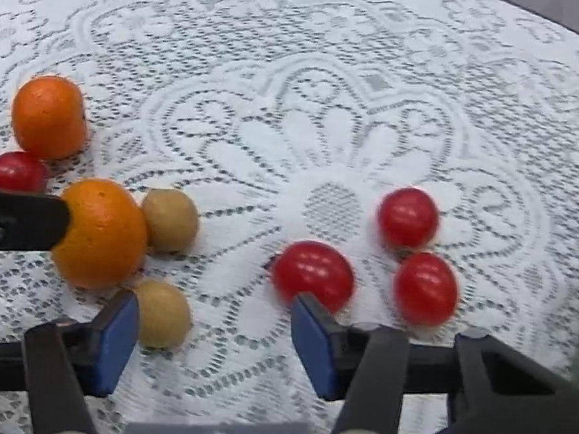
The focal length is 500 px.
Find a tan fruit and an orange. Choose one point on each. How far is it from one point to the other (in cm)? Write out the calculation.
Tan fruit: pixel (163, 305), depth ≈ 18.4 cm
Orange: pixel (100, 248), depth ≈ 18.7 cm
Gap across the image ≈ 3.2 cm
Depth gap = 18.7 − 18.4 = 0.3 cm
Distance = √(gap across the image² + depth gap²) = √(3.2² + 0.3²) = 3.2 cm
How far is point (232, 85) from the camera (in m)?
0.299
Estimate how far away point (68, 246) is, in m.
0.189
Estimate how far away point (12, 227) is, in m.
0.137
